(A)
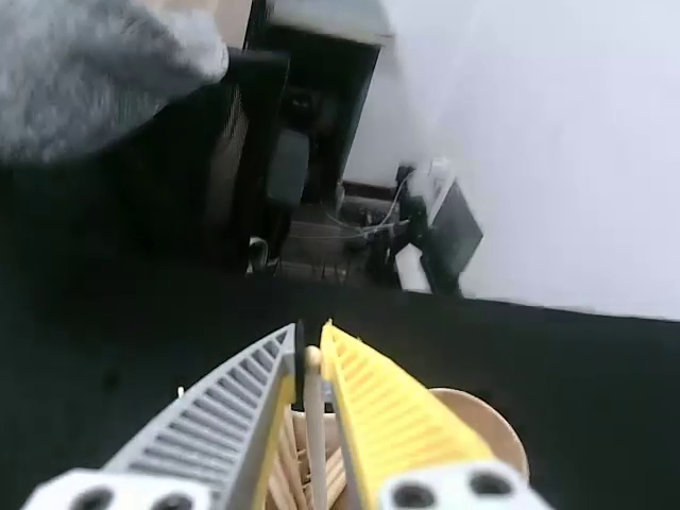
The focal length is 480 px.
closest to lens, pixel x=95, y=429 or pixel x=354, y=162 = pixel x=95, y=429
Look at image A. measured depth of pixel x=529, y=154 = 1.049 meters
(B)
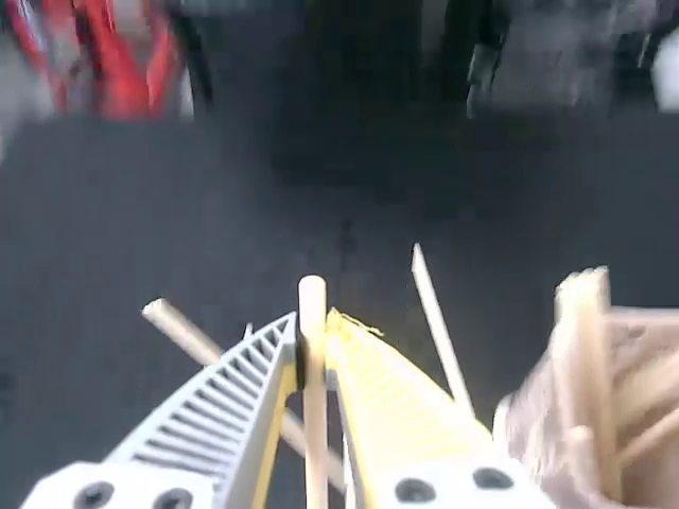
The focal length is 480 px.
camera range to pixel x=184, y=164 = 0.497 meters
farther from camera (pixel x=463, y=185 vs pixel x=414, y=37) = pixel x=414, y=37
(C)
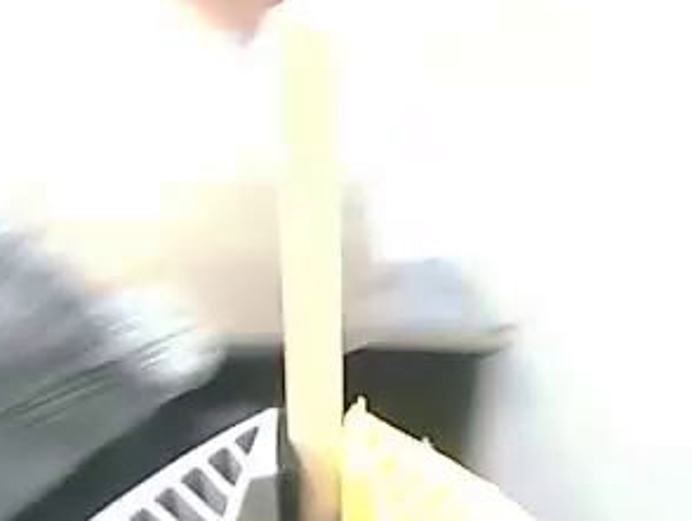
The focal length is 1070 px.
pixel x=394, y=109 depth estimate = 1.589 meters
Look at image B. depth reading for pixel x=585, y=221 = 0.405 meters
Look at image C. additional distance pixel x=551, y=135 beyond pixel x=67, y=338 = 1.032 meters
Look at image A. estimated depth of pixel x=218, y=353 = 0.515 meters
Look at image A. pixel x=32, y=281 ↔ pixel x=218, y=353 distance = 0.221 meters
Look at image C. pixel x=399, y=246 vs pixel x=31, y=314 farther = pixel x=399, y=246
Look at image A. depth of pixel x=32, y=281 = 0.531 meters
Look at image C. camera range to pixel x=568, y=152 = 1.424 meters
